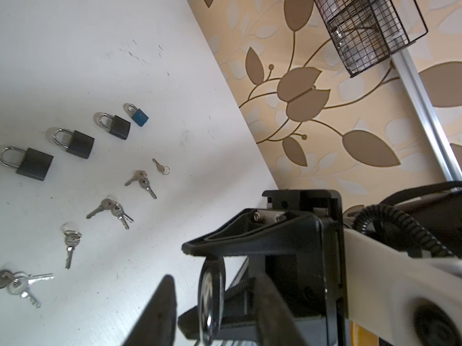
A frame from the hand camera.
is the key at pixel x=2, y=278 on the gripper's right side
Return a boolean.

false

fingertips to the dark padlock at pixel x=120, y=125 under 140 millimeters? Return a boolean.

false

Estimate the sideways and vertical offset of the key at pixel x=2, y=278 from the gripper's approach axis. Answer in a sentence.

Go 221 millimeters left and 119 millimeters down.

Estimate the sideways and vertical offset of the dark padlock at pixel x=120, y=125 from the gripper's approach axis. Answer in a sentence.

It's 159 millimeters left and 34 millimeters down.

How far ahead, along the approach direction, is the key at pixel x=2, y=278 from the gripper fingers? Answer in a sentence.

That'd be 96 millimeters.

